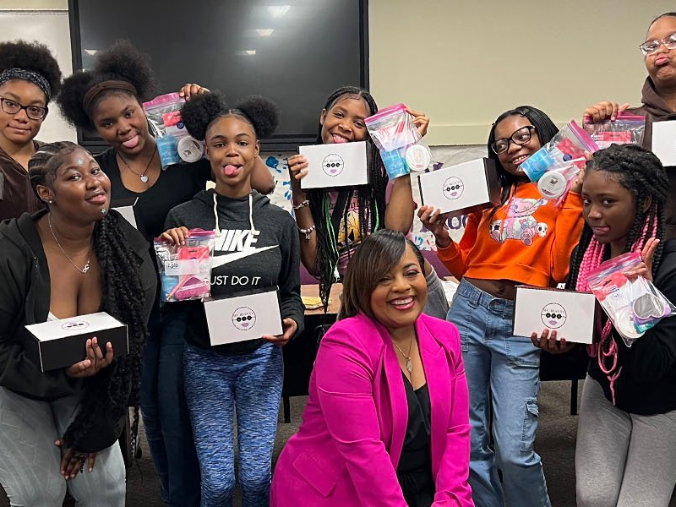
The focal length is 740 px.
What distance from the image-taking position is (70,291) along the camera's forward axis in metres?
2.10

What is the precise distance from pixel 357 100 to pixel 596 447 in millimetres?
1409

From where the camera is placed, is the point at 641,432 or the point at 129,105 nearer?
the point at 641,432

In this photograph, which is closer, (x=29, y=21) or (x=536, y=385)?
(x=536, y=385)

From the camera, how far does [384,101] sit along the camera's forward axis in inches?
215

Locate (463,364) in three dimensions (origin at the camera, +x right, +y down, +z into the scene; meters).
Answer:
(0.38, 0.34, 2.23)

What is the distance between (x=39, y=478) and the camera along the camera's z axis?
2108 mm

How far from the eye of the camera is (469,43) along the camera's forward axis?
5405 millimetres

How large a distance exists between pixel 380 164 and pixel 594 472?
124 cm

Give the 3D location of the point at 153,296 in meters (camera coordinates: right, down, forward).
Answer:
(-0.56, 0.13, 2.25)

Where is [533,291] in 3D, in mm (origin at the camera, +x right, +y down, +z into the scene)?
(545, 105, 2034)

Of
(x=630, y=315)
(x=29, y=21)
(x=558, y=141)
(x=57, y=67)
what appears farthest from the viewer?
(x=29, y=21)

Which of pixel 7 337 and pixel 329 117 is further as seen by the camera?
pixel 329 117

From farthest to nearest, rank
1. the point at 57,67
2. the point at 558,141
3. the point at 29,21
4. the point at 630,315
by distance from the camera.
1. the point at 29,21
2. the point at 57,67
3. the point at 558,141
4. the point at 630,315

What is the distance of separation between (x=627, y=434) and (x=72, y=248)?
5.54 ft

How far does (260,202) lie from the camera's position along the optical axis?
2493 mm

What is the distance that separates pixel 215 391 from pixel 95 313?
1.60 ft

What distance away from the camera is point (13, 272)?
1984 mm

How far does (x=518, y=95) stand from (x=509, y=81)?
0.13 m

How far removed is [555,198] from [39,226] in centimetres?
154

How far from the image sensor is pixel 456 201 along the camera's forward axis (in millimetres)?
2367

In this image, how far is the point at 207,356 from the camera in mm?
2411

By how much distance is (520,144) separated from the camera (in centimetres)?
242
